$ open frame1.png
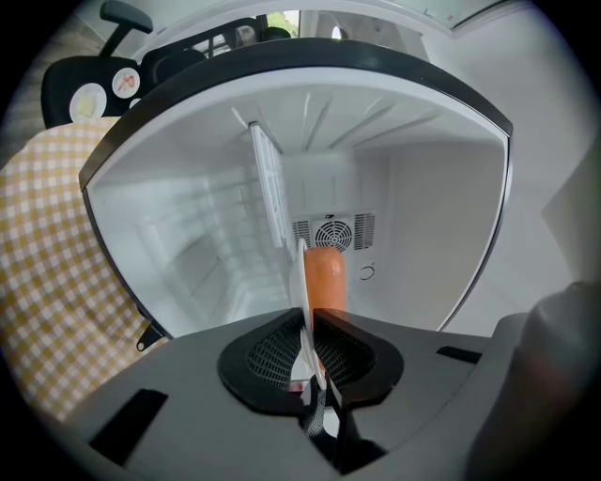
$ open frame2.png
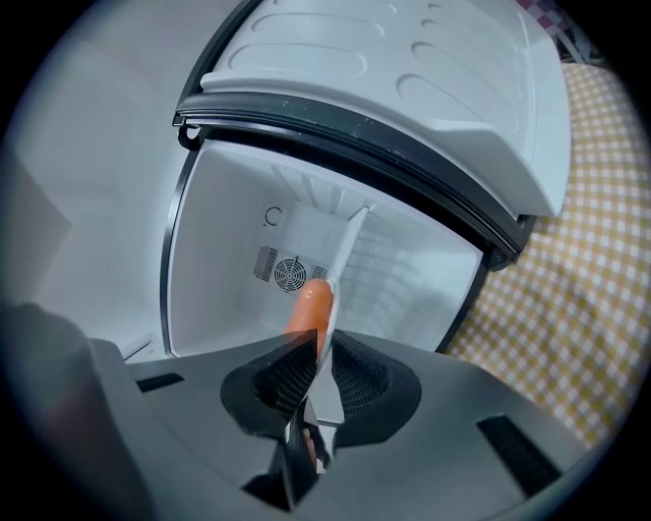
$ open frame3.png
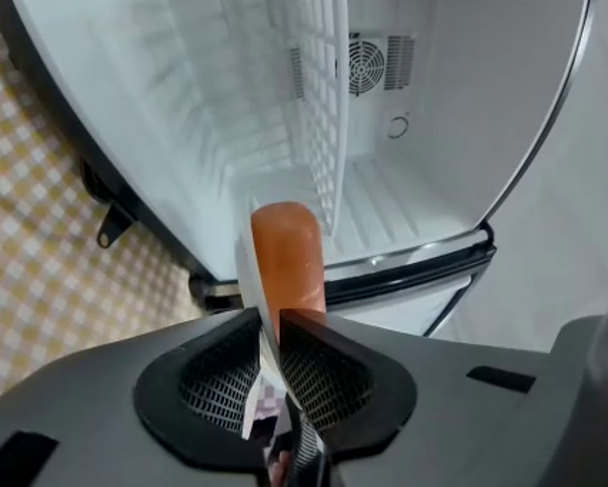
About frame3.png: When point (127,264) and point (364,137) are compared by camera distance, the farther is point (364,137).
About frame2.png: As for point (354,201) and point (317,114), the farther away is point (354,201).
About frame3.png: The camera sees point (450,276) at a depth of 31 cm.
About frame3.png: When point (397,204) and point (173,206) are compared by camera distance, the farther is point (397,204).
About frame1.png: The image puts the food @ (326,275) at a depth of 12 cm.
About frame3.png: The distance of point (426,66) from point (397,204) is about 24 cm.
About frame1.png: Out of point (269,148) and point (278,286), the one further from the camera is point (278,286).
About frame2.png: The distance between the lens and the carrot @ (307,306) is 12 cm.
